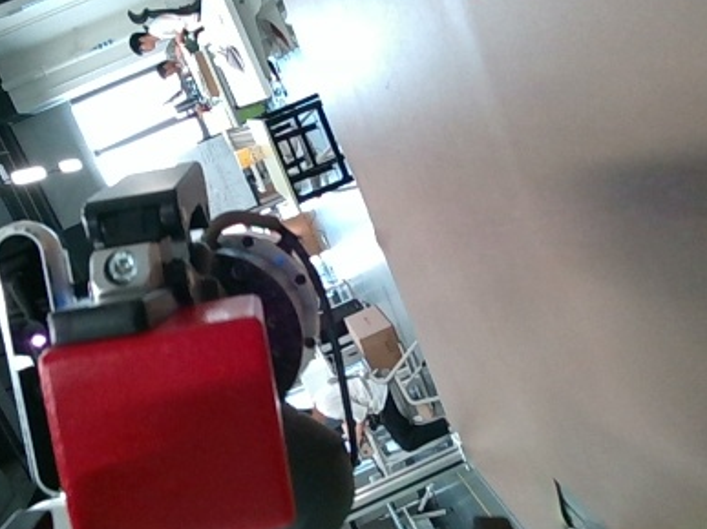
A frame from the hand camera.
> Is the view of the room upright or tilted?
Tilted
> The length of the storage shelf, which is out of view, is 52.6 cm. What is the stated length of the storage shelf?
52.6 cm
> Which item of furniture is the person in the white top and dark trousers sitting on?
The person is sitting on a chair.
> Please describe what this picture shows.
The picture shows a tilted view of a bright indoor workspace with people and furniture in the background, a red block and mechanical parts in the foreground, and a large plain surface on the right.
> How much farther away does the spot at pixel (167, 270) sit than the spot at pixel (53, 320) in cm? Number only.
4.2
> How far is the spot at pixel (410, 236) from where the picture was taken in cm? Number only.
107.2
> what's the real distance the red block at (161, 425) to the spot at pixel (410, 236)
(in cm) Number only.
87.9
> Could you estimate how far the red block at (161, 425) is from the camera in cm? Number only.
21.0
